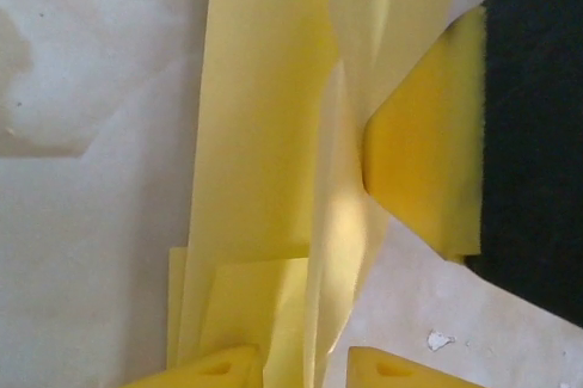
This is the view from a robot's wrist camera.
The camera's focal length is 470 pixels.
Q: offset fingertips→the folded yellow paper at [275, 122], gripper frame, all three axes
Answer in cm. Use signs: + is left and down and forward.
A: +0.7, -4.3, +2.6
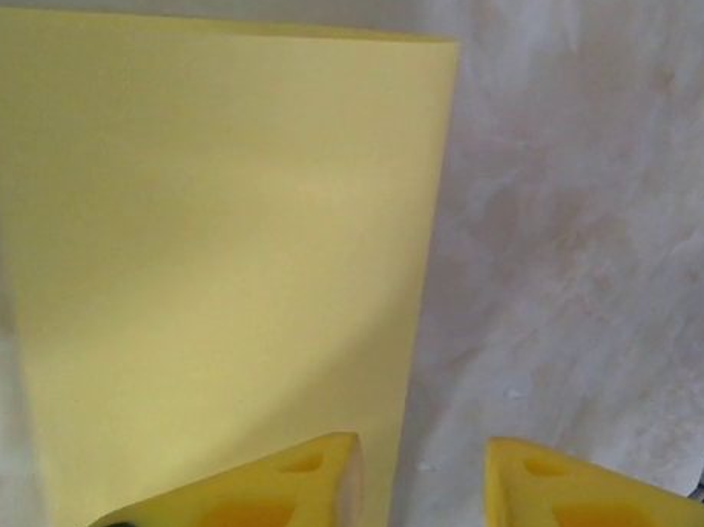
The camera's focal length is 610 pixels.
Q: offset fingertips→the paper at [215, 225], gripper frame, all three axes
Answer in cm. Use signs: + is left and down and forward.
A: +4.2, -2.2, +4.1
